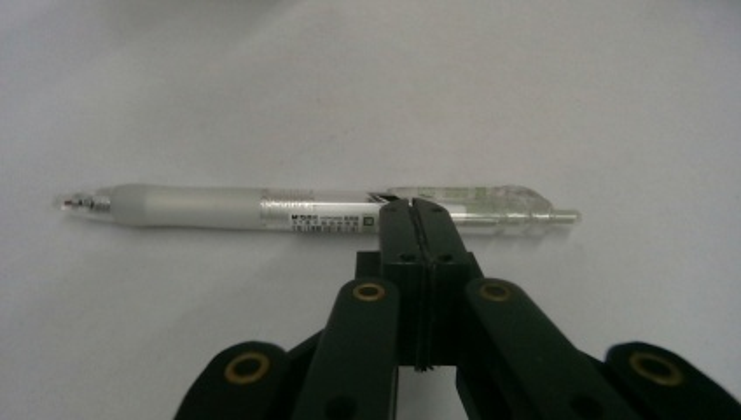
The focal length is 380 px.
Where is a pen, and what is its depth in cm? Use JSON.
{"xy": [507, 209], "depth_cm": 11.7}
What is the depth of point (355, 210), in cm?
10.9
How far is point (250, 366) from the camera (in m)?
0.055
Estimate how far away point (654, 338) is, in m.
0.114
